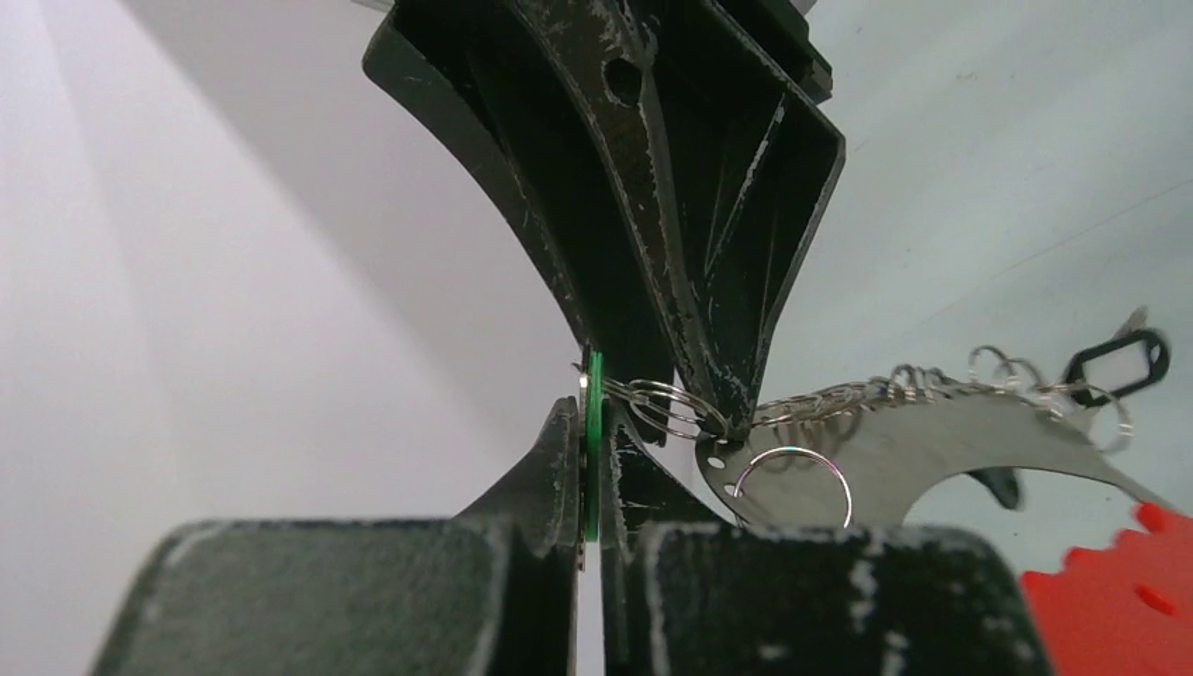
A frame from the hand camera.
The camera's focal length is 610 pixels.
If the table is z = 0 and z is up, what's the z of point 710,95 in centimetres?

31

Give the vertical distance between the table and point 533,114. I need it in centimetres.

35

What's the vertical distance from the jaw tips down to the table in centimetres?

32

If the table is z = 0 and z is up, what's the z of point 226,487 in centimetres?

49

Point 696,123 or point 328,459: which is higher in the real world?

point 328,459

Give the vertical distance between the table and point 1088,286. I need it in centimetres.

0

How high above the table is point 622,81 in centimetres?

34

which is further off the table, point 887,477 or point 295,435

point 295,435

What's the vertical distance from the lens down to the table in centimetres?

37

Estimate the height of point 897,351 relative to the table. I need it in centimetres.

0

